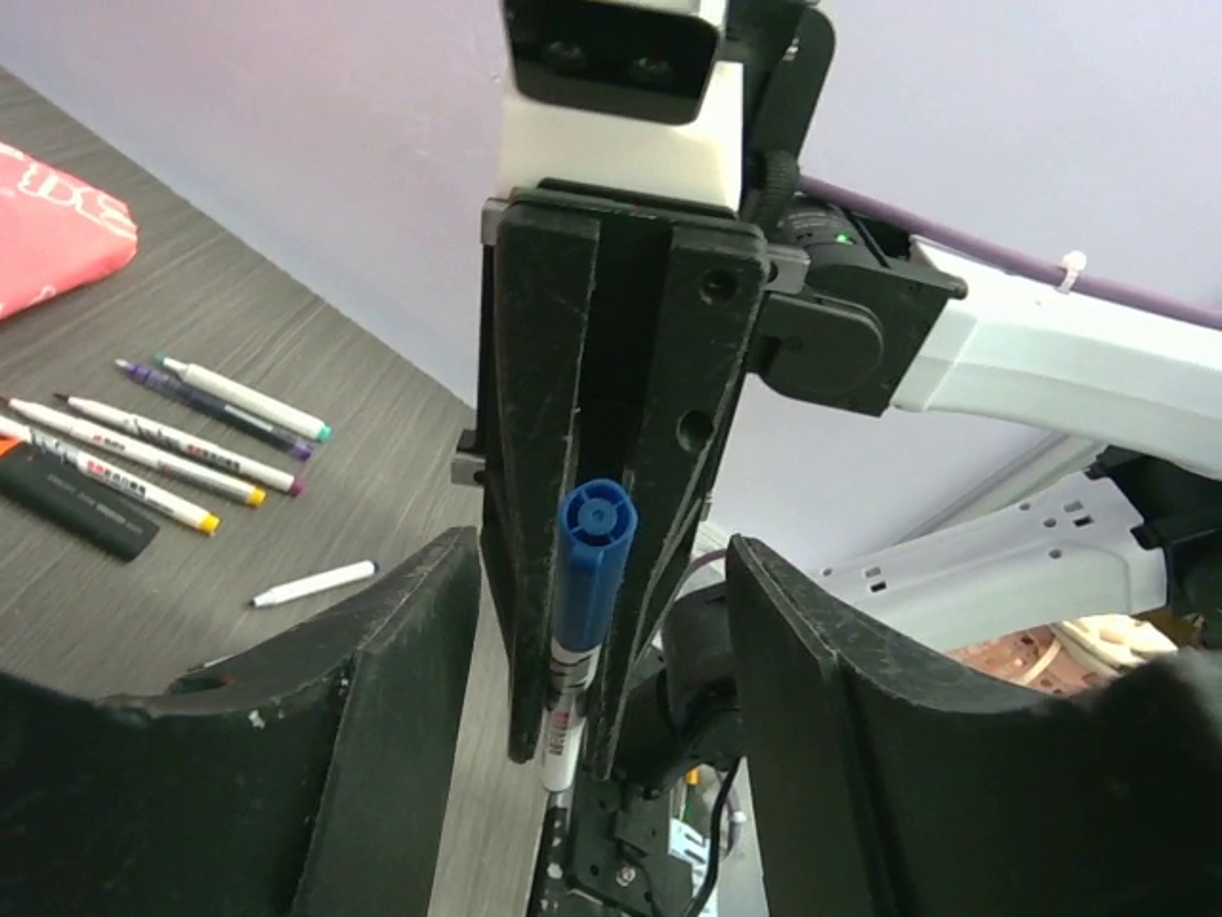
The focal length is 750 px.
front-most of the black highlighter at <35, 478>, the blue pen cap at <596, 511>	The blue pen cap
width across the blue pen cap at <596, 511>	11 mm
